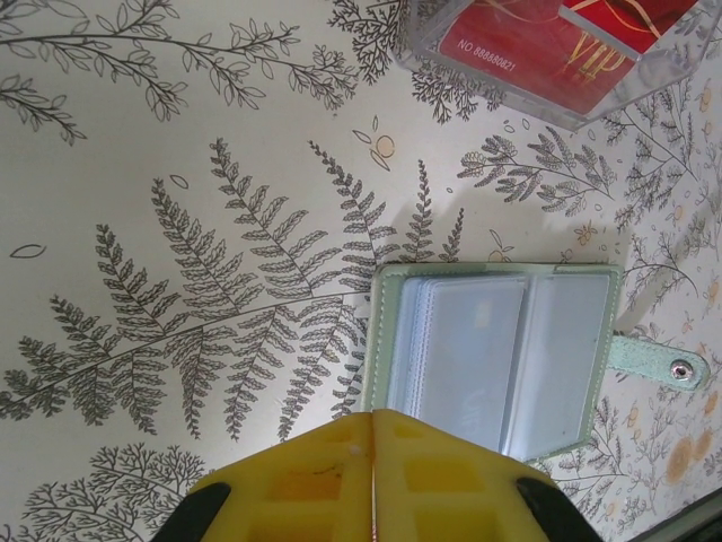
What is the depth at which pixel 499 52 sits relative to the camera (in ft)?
0.494

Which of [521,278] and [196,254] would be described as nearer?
[196,254]

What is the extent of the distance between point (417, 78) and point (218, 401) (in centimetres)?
12.6

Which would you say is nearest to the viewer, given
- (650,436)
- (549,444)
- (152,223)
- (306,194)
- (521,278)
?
(152,223)

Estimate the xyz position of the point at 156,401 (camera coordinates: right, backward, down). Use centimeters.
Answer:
(-6.1, -12.7, 3.8)

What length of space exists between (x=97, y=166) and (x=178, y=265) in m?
0.032

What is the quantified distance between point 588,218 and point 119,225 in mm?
207

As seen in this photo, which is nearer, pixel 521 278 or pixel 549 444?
pixel 521 278

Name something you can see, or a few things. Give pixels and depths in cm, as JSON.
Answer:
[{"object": "table", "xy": [170, 169], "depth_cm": 11.7}, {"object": "open holder", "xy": [496, 351], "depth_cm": 18.2}]

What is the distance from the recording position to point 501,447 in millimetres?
200

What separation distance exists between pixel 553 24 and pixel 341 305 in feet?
0.388

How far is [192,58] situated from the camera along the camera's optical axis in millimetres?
115

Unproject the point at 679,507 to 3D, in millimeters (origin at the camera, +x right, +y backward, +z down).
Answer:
(265, -366, 198)

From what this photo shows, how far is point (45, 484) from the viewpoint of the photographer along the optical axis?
11.6 centimetres

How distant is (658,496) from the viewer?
1.110ft

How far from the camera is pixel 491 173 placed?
179 mm

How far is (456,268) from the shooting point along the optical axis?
0.177 meters

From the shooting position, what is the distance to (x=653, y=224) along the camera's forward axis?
255mm
